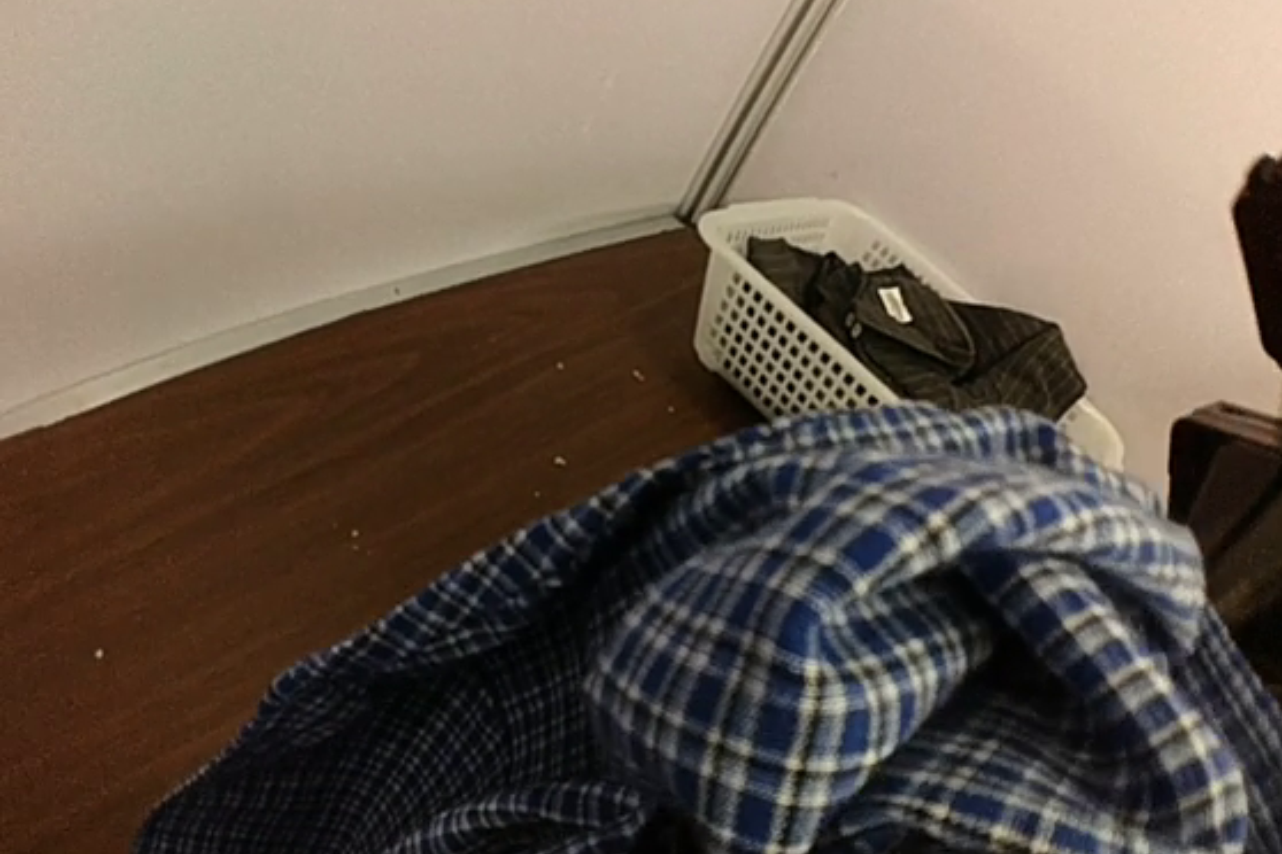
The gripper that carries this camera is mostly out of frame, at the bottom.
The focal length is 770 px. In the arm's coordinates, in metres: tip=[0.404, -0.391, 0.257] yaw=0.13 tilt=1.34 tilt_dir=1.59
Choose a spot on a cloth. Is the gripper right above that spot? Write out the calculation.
Cloth: at (901, 648)
Where the gripper would land: (762, 832)
Error right in the image ≈ -0.002 m
Error up in the image ≈ 0.006 m
Image right, in the arm's axes = (cos(yaw), sin(yaw)) = (cos(0.13), sin(0.13)) = (0.992, 0.130)
Image up, in the arm's axes = (-sin(yaw), cos(yaw)) = (-0.130, 0.992)
Move = error right × image right + error up × image up = -0.002 × (0.992, 0.130) + 0.006 × (-0.130, 0.992) = (-0.003, 0.006) m
Goal = tip + move = (0.404, -0.391) + (-0.003, 0.006) = (0.401, -0.385) m
Length of the move = √((-0.003)² + 0.006²) = 0.007 m
Lined up (within 0.02 m)? 0.007 < 0.02, so yes
